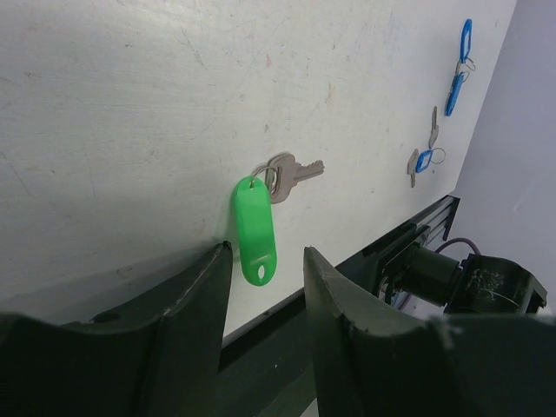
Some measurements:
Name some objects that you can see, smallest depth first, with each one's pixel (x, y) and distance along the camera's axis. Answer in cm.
green key tag: [251, 197]; 14.8 cm
silver key: [289, 172]; 17.3 cm
silver key: [412, 163]; 34.3 cm
silver key: [435, 129]; 37.1 cm
blue key tag: [424, 160]; 37.3 cm

